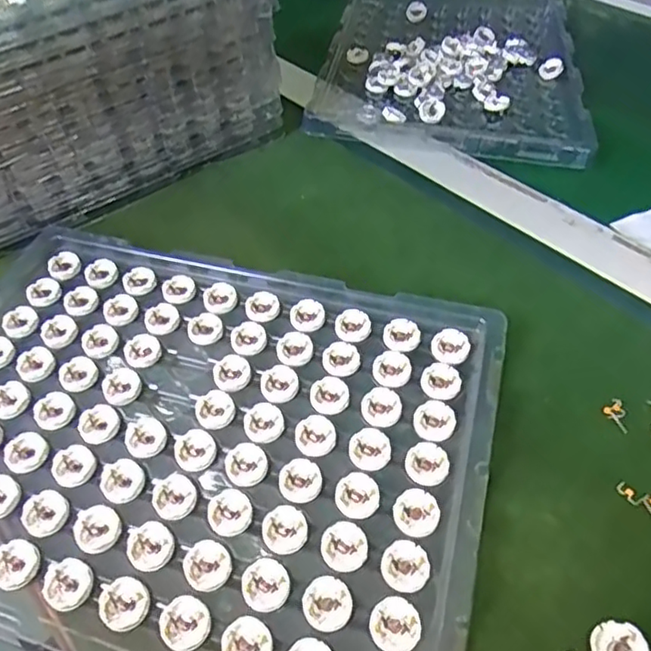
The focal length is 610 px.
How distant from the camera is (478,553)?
30.9cm

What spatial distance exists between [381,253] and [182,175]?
0.20m

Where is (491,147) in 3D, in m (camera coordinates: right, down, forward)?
(0.147, -0.158, 0.540)

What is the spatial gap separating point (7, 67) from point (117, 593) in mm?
322

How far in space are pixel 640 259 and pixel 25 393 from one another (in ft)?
1.41

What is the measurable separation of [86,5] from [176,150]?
13.5 cm

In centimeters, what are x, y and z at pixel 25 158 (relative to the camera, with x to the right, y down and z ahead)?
(-21.6, -12.0, 42.4)

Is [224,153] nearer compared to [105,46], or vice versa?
[105,46]

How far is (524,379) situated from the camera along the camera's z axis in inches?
14.90

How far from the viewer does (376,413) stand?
1.174 ft

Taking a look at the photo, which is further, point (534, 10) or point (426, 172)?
point (534, 10)

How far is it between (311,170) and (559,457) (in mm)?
292

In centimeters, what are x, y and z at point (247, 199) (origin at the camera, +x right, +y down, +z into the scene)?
(-6.4, -10.3, 49.1)

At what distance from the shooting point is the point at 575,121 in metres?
0.57

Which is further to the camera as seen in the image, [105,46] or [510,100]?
[510,100]

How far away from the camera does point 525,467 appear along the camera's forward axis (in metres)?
0.34

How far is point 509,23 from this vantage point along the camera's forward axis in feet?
2.38

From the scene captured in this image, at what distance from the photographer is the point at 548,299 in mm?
422

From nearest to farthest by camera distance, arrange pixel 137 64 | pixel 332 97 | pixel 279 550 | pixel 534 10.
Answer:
pixel 279 550 < pixel 137 64 < pixel 332 97 < pixel 534 10

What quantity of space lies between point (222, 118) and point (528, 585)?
1.344ft

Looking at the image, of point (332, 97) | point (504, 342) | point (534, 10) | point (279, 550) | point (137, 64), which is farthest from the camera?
point (534, 10)

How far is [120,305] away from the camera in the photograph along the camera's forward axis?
41.4cm

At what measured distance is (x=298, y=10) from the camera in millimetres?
934
